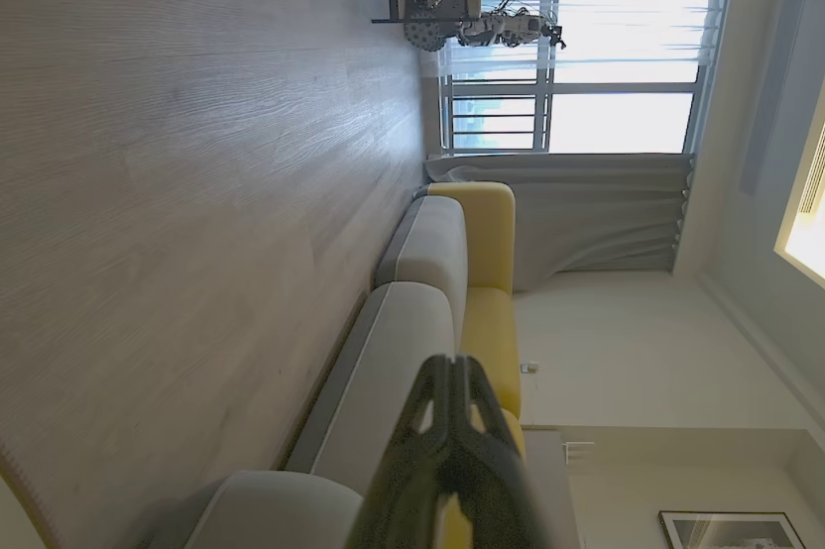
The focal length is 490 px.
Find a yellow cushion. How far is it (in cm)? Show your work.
Location: (487, 198)
Edges: (471, 182), (471, 285)
Span in the image = 285 - 182 = 103 px
Actual span ≈ 67.0 cm
Depth = focal length × actual span / span in the image = 490 × 67.0 / 103 = 318.7 cm
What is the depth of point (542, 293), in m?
3.904
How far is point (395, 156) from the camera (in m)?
2.604
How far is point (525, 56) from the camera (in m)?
3.582
